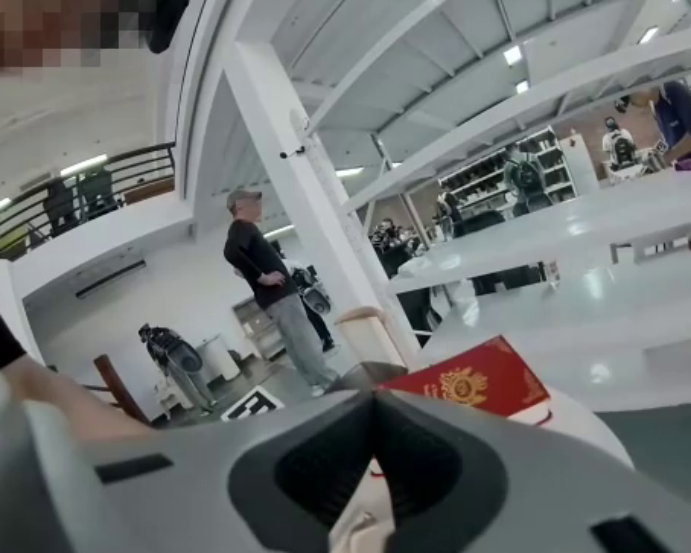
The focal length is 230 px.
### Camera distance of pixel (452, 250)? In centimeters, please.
107.1 cm.

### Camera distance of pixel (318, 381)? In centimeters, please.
160.5 cm.

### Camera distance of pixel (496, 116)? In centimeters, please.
47.5 cm.

